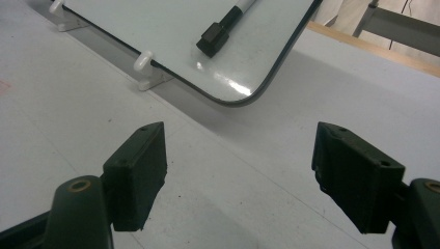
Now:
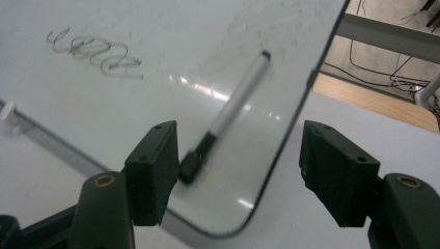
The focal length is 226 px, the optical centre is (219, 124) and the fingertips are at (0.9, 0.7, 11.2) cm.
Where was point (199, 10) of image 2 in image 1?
out of view
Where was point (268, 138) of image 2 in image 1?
[289, 18]
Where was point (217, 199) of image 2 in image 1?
[234, 71]
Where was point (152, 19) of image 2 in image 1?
out of view
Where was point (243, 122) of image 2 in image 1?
[268, 2]
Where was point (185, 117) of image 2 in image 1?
out of view
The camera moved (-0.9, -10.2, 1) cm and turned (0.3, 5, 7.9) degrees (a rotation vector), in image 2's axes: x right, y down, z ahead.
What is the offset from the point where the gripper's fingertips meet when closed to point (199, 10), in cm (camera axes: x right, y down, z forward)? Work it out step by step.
Match in image 1: out of view, so can't triangulate
Depth: about 20.3 cm
Right of the camera = (x - centre x) * depth / focal length = (199 - 219) * 20.3 / 226 = -1.8 cm
Down from the camera = (y - centre y) * depth / focal length = (10 - 124) * 20.3 / 226 = -10.2 cm
From the fingertips = (right, down, depth) - fingertips = (-1.8, -10.2, 20.3) - (0.9, 0.7, 11.2) = (-2.7, -10.9, 9.1) cm
Would closing now pinch that exact spot? no
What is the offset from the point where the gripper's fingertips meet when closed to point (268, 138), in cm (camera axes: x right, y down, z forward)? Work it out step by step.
Match in image 1: (289, 18)
Lens distortion: small
With the camera's turn undone = (289, 18) rotated by (-0.3, -5, -7.9) degrees = (253, 14)
Shift in y = 14 - 138 = -124 px
Pixels from centre = 14 - 124 = -110 px
Depth = (focal length * move down - pixels from centre * move ahead) / shift = (226 * (-10.2) - (-110) * 1) / (-124) = (-2305.2 - (-110)) / (-124) = -2195.2 / (-124) = 17.7 cm
Right of the camera = (x - centre x) * depth / focal length = (268 - 219) * 17.7 / 226 = 3.8 cm
Down from the camera = (y - centre y) * depth / focal length = (138 - 124) * 17.7 / 226 = 1.1 cm
From the fingertips = (right, down, depth) - fingertips = (3.8, 1.1, 17.7) - (0.9, 0.7, 11.2) = (2.9, 0.4, 6.5) cm
Would closing now pinch that exact spot? no
